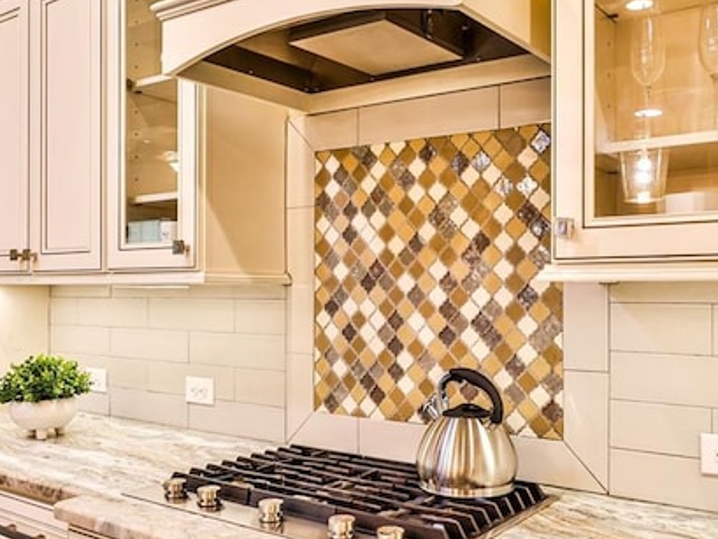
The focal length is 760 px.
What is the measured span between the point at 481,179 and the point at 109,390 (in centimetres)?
157

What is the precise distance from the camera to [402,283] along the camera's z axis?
6.31ft

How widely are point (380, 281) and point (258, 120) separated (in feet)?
1.87

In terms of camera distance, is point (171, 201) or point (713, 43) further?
point (171, 201)

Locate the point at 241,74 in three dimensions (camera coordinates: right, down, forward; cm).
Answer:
(-29, -48, 188)

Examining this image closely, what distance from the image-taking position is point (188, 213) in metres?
1.96

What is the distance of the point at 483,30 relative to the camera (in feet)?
5.56

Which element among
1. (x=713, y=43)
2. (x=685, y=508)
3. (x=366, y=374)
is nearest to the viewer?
(x=713, y=43)

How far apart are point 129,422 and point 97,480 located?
2.56 ft

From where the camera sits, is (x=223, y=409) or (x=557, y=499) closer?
(x=557, y=499)

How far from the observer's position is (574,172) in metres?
1.35

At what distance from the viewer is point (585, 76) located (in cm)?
135

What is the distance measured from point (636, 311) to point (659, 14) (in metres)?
0.59

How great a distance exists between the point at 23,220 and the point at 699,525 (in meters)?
2.10

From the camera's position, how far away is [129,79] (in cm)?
215

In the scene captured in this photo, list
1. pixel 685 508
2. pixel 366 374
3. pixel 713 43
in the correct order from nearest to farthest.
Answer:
1. pixel 713 43
2. pixel 685 508
3. pixel 366 374

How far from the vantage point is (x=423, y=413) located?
1.84m

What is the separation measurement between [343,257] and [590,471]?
2.75ft

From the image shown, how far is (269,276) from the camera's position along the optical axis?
2.09m

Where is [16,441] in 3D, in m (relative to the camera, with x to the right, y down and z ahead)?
(-1.00, 0.50, 2.22)

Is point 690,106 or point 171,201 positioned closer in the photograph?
point 690,106

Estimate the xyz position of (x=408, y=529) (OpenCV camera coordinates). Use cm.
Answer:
(9, 45, 129)

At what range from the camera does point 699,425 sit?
4.87 ft
